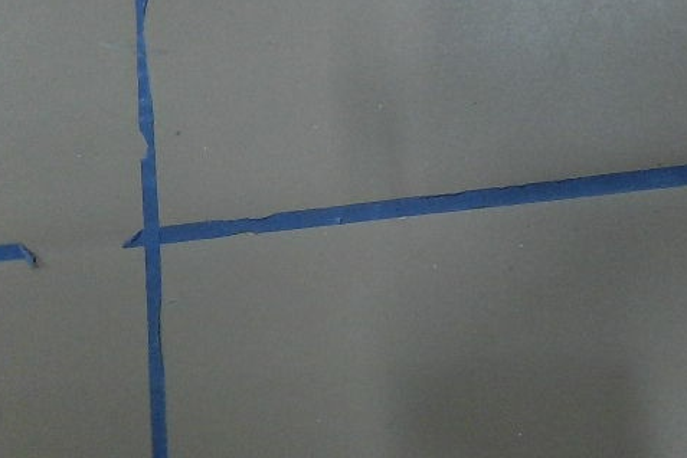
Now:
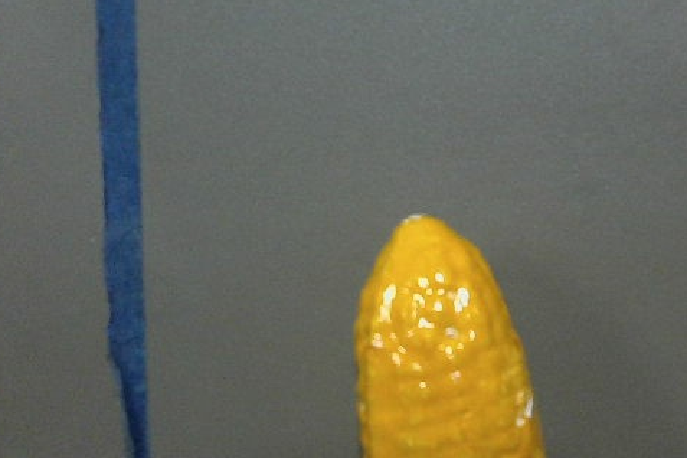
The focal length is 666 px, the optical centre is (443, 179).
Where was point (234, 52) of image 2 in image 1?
[207, 446]
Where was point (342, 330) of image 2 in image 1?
out of view
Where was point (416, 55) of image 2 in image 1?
[285, 446]
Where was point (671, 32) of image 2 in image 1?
[399, 433]
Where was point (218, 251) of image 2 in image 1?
out of view
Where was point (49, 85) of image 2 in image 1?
out of view
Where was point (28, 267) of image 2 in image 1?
out of view
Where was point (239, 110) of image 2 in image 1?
out of view
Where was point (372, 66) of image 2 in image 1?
[266, 452]
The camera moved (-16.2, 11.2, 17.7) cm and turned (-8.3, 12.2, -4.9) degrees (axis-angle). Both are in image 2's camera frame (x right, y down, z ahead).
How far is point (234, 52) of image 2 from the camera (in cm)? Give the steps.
In image 1: (207, 446)
Lens distortion: small
With the camera's turn undone = (207, 446) rotated by (8.3, -12.2, 4.9) degrees = (27, 333)
Parallax in y = 333 - 52 = 281 px
Pixels from centre = 333 - 179 = 154 px
Depth = (focal length * move down - pixels from centre * move ahead) / parallax = (666 * 11.2 - 154 * 17.7) / 281 = (7459.2 - 2725.8) / 281 = 4733.4 / 281 = 16.8 cm
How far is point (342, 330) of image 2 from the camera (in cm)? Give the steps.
In image 1: out of view, so can't triangulate
Depth: about 17.0 cm
